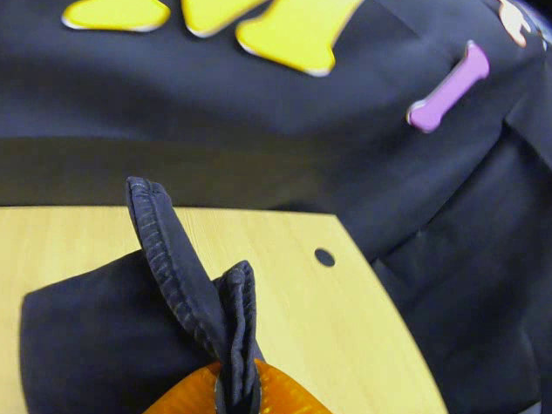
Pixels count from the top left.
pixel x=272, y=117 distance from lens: 38.0 centimetres
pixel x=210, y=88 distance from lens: 30.8 centimetres
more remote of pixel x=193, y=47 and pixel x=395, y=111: Pixel x=395, y=111
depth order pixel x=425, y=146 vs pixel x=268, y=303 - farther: Pixel x=425, y=146
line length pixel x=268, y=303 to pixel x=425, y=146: 47.8 centimetres
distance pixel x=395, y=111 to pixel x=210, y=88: 31.9 centimetres
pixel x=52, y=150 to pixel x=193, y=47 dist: 22.8 centimetres
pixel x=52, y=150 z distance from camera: 27.3 centimetres
